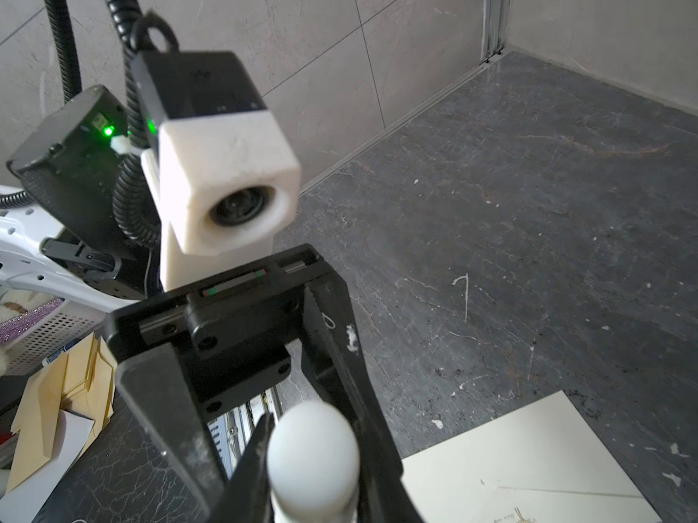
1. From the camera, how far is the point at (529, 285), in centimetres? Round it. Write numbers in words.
Forty-two centimetres
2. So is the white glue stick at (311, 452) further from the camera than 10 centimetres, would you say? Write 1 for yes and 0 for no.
0
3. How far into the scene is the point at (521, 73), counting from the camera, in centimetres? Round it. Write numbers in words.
Sixty-two centimetres
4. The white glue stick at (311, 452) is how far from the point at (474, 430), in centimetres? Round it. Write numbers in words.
Thirty-five centimetres
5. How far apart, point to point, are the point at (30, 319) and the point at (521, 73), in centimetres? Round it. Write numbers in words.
One hundred thirteen centimetres
